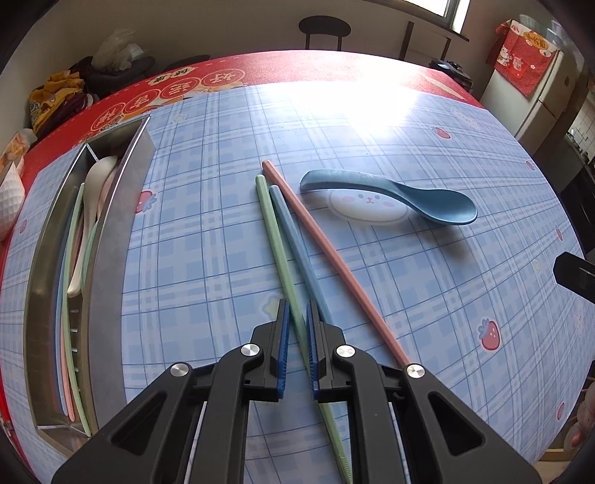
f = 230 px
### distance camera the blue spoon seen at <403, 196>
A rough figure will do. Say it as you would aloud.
one hundred fifty-four millimetres

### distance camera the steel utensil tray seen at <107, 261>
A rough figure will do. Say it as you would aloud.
one hundred eight millimetres

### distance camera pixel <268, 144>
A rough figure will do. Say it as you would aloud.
one hundred ninety-five millimetres

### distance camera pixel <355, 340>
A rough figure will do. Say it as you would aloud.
one hundred twenty millimetres

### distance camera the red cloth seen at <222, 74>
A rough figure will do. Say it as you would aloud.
two hundred ninety-one millimetres

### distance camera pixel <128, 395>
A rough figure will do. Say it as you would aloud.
ninety-one millimetres

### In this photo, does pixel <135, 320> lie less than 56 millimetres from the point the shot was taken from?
no

